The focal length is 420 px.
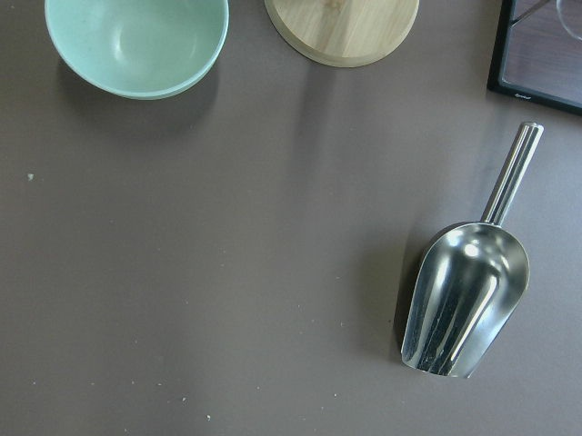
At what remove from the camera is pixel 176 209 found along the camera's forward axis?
0.371 meters

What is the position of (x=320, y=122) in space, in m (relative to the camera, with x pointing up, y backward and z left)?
(0.088, -0.391, -0.026)

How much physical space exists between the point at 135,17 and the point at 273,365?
0.327m

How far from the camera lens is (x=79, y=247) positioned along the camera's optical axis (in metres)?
0.358

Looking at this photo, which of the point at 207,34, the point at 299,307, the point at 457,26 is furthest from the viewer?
the point at 457,26

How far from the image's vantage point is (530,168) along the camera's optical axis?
0.418 metres

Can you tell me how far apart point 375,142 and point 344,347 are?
0.193m

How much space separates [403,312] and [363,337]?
0.045 meters

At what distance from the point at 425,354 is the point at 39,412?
33.6 centimetres

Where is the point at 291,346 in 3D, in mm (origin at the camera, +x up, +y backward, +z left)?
(-117, -379, 1)

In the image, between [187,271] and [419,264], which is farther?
[419,264]

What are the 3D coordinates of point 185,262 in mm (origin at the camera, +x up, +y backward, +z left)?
(-41, -370, 93)

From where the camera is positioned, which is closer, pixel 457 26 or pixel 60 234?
pixel 60 234

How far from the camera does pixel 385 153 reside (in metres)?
0.398

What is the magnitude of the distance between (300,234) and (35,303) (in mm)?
233

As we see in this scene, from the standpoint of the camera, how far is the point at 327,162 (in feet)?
1.282

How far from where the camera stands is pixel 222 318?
37.2cm

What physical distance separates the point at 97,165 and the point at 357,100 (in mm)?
242

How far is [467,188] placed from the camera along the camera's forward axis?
1.339 feet

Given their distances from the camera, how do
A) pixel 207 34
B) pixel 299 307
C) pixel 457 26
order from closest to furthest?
pixel 207 34
pixel 299 307
pixel 457 26

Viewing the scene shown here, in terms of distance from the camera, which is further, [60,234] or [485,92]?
[485,92]

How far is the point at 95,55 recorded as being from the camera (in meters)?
0.345

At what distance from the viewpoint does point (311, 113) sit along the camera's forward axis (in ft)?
1.282
